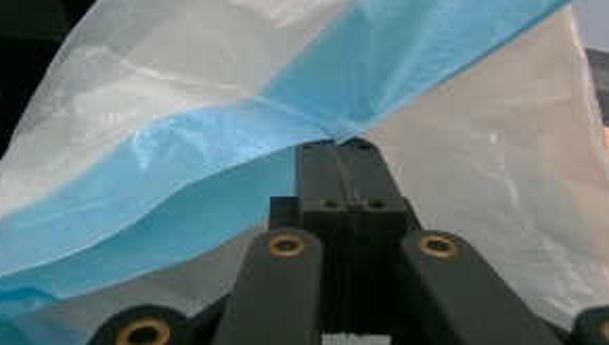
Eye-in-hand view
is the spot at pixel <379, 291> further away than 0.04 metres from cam yes
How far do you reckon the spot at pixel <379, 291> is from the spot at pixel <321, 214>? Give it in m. 0.017 metres
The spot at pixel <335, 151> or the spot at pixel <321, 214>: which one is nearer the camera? the spot at pixel <321, 214>
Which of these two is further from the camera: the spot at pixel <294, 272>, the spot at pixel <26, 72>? the spot at pixel <26, 72>
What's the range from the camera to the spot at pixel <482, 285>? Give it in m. 0.063 metres
